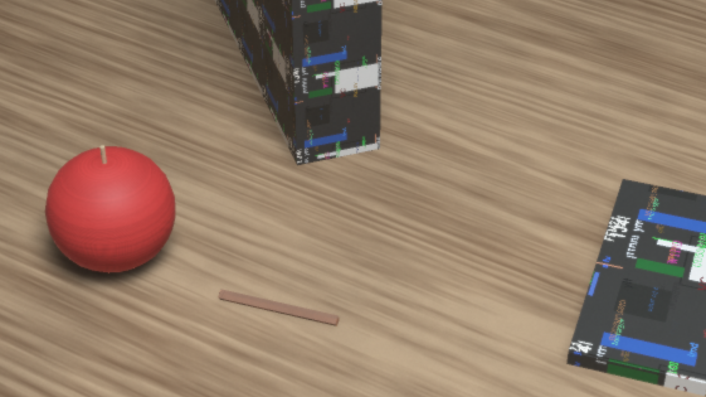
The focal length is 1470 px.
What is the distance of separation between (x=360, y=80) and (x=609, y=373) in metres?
0.228

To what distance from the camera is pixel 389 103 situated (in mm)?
919

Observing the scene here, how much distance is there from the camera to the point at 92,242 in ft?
2.493

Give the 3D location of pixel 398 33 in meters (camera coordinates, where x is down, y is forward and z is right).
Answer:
(-0.110, 0.982, 0.030)

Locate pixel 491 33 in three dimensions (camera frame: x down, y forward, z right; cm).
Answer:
(-11.1, 98.2, 9.3)

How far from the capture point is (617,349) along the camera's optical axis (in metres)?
0.736

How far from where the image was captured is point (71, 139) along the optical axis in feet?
2.922

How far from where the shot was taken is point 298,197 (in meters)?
0.847

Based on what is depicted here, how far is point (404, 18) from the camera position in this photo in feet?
3.271

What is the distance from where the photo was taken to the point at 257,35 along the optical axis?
35.52 inches

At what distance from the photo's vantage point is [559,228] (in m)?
0.825

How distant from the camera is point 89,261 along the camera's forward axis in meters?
0.770

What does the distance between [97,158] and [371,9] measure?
17.3cm

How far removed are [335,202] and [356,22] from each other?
0.104 metres

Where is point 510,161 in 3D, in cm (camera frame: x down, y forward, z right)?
(-2.2, 87.3, 9.4)
